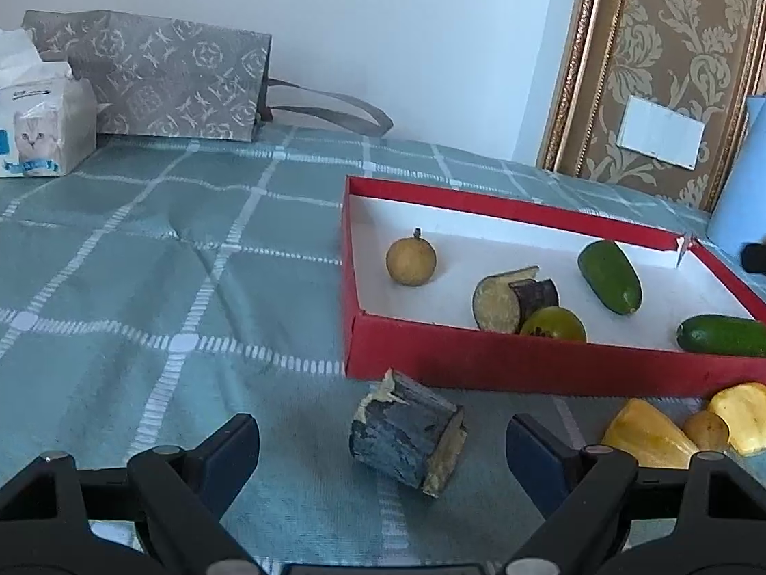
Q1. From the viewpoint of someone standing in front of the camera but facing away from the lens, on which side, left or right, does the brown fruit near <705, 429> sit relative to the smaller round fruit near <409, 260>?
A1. right

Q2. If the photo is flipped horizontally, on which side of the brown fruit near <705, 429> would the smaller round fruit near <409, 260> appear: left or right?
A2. right

